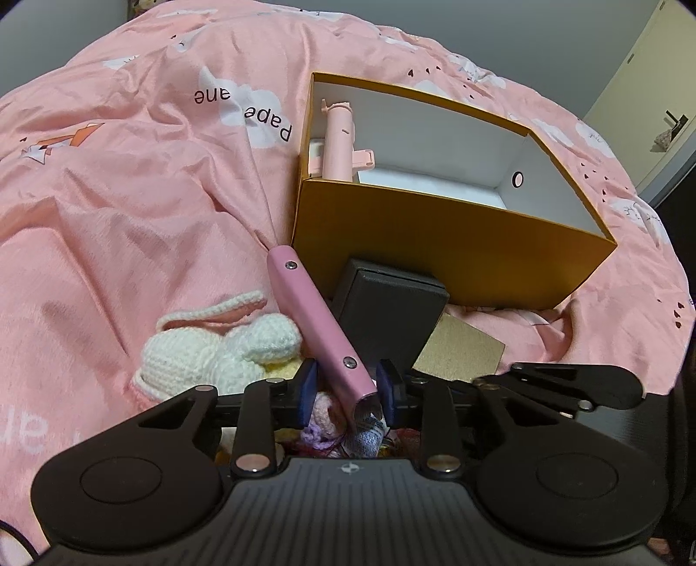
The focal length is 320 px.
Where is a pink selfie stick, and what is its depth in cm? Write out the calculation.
Pixel: (298, 297)
Endpoints: (304, 340), (336, 320)
Apparent span = √((336 − 304)² + (340 − 320)²) = 38 px
Real span ≈ 1.8 cm
Distance from the camera = focal length × real span ÷ apparent span = 320 × 1.8 ÷ 38 = 15.2 cm
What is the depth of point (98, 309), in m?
0.144
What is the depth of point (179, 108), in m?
0.310
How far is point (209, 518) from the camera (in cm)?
4.3
